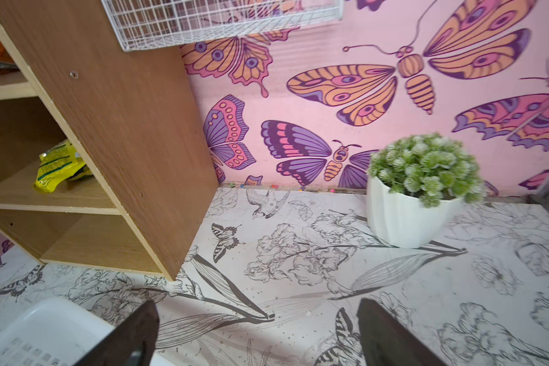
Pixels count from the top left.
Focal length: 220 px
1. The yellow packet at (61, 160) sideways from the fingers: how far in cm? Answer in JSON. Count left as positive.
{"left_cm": 30.7}
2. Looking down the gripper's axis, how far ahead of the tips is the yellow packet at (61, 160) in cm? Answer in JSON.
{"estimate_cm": 25.3}
